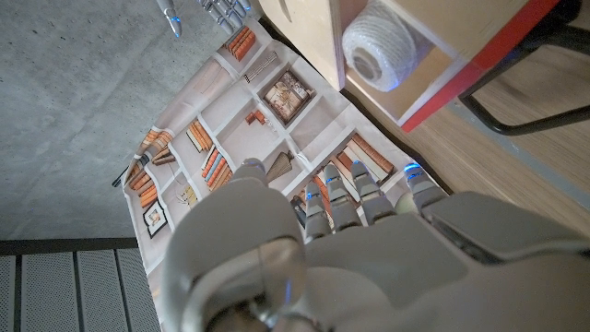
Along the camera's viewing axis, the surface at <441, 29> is 99 mm out.
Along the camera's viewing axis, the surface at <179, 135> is 801 mm out.
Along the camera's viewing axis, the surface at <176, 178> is 758 mm out.
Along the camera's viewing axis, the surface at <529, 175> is 237 mm out.
